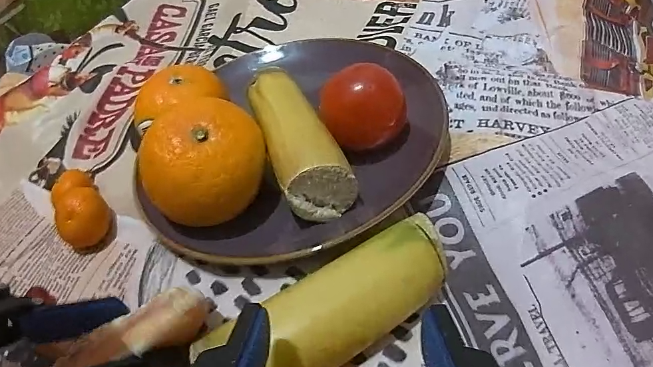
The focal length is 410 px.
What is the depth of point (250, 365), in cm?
9.1
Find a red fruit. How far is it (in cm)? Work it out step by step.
Location: (363, 101)
Opposite edges: (339, 71), (389, 142)
Size in the image = √((389 - 339)² + (142 - 71)²) = 87 px
Actual size ≈ 4.7 cm
Distance = focal length × actual size / size in the image = 410 × 4.7 / 87 = 22.1 cm
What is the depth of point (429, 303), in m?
0.179
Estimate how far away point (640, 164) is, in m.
0.202
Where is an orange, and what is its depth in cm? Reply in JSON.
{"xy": [200, 161], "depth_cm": 17.8}
